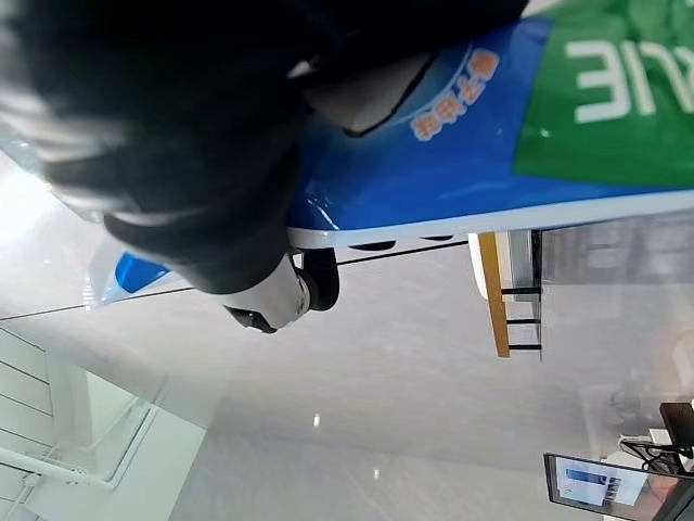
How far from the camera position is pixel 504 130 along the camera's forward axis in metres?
0.079

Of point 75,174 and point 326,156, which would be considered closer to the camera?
point 75,174

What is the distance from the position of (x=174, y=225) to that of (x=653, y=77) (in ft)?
0.345

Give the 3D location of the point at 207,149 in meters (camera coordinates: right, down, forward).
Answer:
(-0.024, -0.025, 0.067)

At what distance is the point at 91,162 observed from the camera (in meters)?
0.063

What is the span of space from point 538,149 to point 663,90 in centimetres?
2.4

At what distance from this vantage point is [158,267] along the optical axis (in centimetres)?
11.9

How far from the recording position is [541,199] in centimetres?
7.6

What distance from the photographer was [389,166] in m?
0.092

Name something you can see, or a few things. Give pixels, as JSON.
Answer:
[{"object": "tube", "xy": [519, 153]}]

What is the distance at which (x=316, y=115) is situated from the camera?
0.093m

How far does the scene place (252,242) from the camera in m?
0.090

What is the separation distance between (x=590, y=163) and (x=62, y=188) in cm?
10.7

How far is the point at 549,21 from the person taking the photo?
0.261ft

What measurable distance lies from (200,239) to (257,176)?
0.80 inches

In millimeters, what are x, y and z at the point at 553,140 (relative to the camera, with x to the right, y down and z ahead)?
(48, -29, 75)
